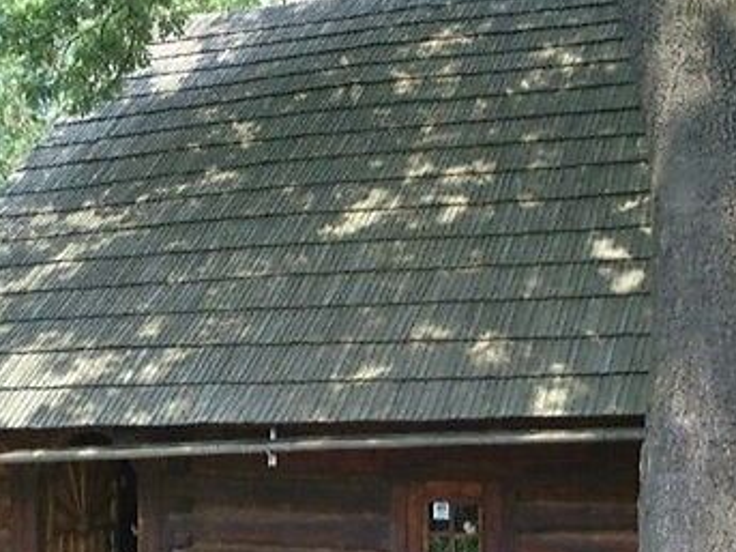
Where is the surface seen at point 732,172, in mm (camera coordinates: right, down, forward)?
(1805, -510, 7368)

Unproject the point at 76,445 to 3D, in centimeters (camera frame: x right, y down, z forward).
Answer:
(-244, 142, 1248)

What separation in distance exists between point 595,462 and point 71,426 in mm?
4010

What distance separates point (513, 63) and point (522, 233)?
258cm

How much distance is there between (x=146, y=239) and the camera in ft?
44.8

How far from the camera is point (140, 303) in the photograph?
1283 centimetres

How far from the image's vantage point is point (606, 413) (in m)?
10.0

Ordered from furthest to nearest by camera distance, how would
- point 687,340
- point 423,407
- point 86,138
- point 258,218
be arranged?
point 86,138, point 258,218, point 423,407, point 687,340

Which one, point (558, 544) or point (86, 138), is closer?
point (558, 544)

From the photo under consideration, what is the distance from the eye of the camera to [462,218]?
1243 cm

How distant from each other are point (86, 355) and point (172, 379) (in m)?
1.02

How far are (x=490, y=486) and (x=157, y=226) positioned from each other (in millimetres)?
4360

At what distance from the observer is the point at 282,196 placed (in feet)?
44.4

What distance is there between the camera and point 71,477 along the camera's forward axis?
14189 millimetres

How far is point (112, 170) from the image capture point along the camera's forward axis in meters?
14.9

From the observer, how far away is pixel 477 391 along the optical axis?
34.8 ft

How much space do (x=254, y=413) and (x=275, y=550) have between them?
1.43 metres

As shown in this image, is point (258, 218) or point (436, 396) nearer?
point (436, 396)

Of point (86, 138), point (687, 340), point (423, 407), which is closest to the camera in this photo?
point (687, 340)

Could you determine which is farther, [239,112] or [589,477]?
[239,112]

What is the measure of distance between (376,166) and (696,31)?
19.7ft

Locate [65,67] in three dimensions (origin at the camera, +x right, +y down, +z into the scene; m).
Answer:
(-3.16, -2.18, 15.62)

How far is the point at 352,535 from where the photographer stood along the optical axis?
1162cm
